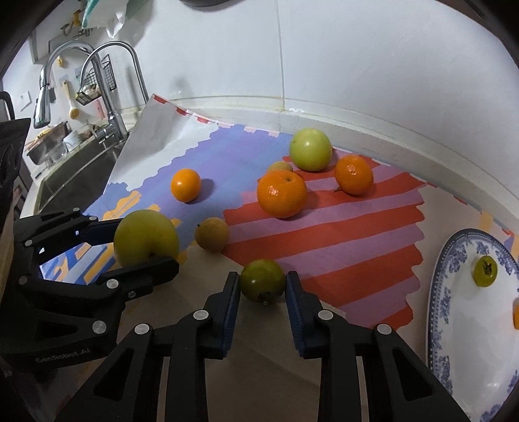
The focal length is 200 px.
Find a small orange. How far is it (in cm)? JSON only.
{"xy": [282, 192], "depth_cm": 15.1}
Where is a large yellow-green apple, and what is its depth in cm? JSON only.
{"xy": [145, 236], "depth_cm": 10.9}
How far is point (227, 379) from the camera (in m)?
0.09
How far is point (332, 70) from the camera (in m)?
0.17
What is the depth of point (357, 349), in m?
0.06
